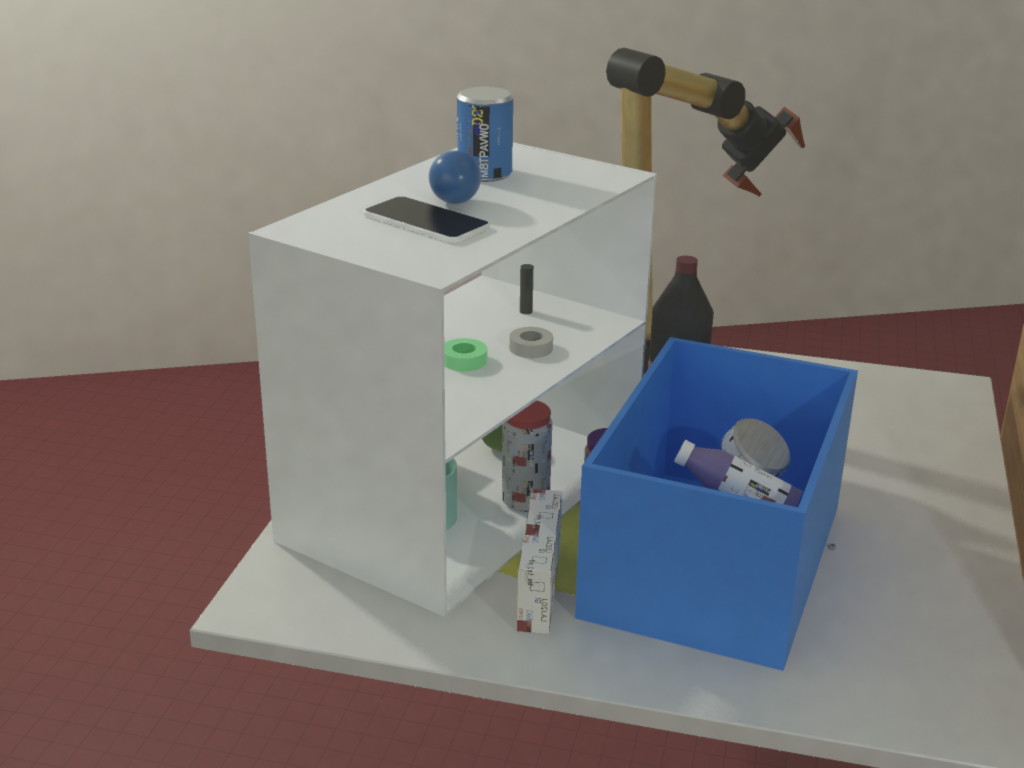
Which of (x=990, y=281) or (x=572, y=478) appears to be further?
(x=990, y=281)

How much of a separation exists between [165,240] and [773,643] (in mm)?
2770

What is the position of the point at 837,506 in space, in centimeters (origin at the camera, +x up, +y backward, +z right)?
(-17.2, -188.2, 45.8)

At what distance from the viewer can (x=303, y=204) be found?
3.928 metres

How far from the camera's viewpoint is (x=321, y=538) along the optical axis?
1.737 m

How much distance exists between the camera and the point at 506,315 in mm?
1922

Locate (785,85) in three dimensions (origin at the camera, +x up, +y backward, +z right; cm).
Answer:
(90.6, -406.1, 83.0)

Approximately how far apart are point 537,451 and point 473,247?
0.362m

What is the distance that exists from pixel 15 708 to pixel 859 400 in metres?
1.777

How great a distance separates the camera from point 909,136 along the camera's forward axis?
422.4cm

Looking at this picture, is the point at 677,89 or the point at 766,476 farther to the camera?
the point at 677,89

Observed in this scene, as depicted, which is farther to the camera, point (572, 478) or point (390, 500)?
point (572, 478)

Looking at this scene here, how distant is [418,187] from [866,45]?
2707 mm

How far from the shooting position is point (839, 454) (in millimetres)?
1754

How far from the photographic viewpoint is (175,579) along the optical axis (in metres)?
3.113

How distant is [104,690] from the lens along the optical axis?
276.7cm

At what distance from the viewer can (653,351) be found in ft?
6.346
